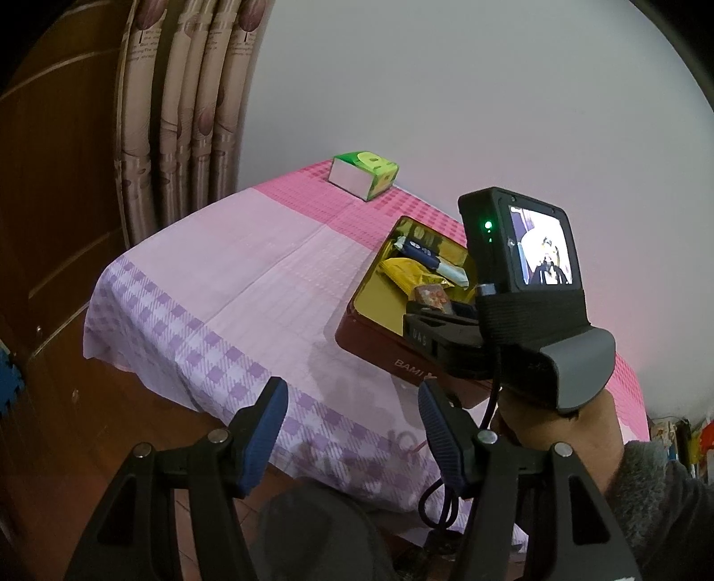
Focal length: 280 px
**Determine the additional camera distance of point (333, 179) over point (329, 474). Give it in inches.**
12.3 inches

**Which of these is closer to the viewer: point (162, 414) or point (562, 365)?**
Point (562, 365)

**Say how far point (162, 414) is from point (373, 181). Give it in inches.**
30.1 inches

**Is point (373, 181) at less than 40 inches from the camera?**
Yes

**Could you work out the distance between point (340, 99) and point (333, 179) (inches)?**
10.0 inches

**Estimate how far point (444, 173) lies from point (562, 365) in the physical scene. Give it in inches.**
22.7 inches

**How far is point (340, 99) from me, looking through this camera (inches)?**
21.0 inches

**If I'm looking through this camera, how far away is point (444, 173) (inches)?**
21.5 inches

